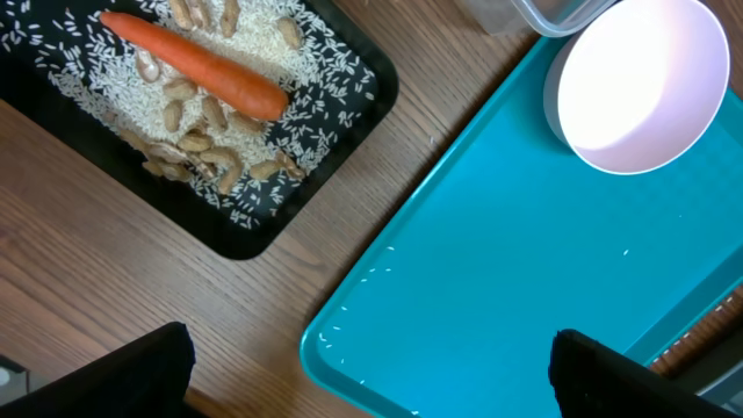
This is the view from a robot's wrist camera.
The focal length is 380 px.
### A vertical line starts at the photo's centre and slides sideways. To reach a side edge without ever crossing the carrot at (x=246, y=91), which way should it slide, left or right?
Right

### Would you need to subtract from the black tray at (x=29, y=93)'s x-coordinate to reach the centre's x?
No

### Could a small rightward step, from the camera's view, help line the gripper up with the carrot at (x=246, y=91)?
No

